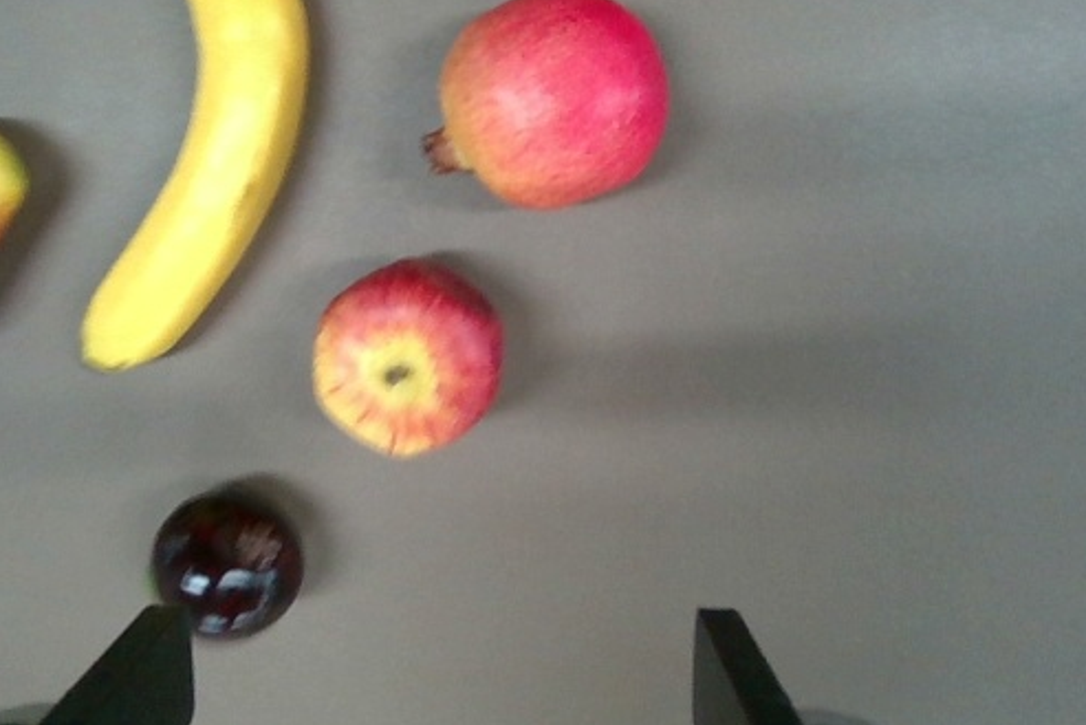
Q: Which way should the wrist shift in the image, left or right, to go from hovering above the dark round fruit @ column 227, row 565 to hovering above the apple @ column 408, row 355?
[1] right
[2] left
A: [1] right
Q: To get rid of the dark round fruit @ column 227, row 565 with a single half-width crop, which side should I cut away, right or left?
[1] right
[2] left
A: [2] left
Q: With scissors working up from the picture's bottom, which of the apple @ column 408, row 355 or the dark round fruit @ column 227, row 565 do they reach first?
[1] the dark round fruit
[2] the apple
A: [1] the dark round fruit
